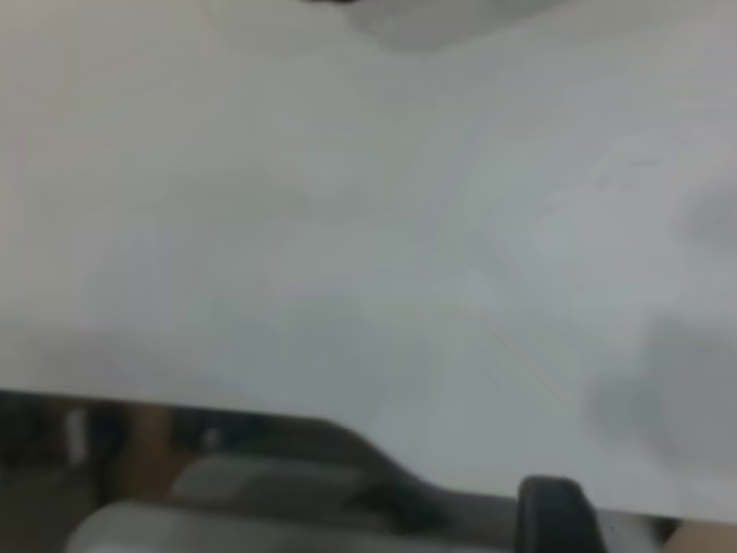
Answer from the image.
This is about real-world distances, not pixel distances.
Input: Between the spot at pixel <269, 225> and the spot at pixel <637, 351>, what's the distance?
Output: Measured point to point, the spot at pixel <269, 225> and the spot at pixel <637, 351> are 16.2cm apart.
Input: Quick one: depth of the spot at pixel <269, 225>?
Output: The depth of the spot at pixel <269, 225> is 40.7cm.
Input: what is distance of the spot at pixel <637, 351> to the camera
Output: The z-distance from the camera to the spot at pixel <637, 351> is 36.3cm.
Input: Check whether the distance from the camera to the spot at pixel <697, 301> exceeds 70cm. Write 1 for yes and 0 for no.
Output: 0
